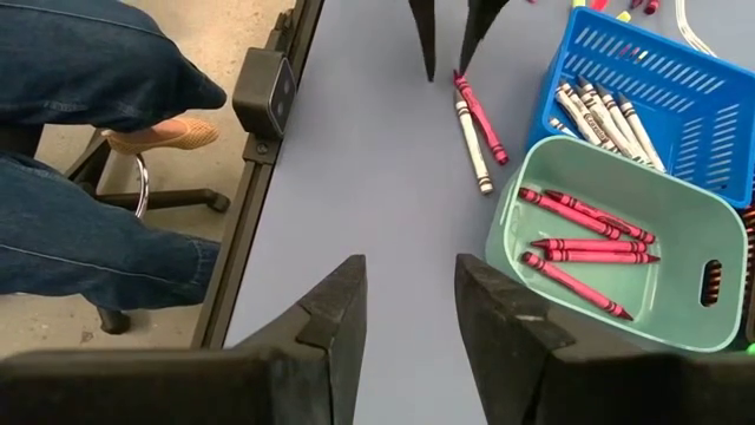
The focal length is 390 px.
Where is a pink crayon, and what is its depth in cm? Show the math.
Location: (588, 294)
Endpoints: (523, 255), (630, 319)
Apparent size = √((630 − 523)² + (319 − 255)²) = 125 px
Physical size ≈ 9.1 cm
Depth = focal length × physical size ÷ apparent size = 390 × 9.1 ÷ 125 = 28.4 cm
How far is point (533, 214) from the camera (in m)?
0.297
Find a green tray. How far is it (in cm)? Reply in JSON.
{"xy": [673, 208], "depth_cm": 27.5}
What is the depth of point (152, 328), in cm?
97.6
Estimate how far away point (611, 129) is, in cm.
31.0
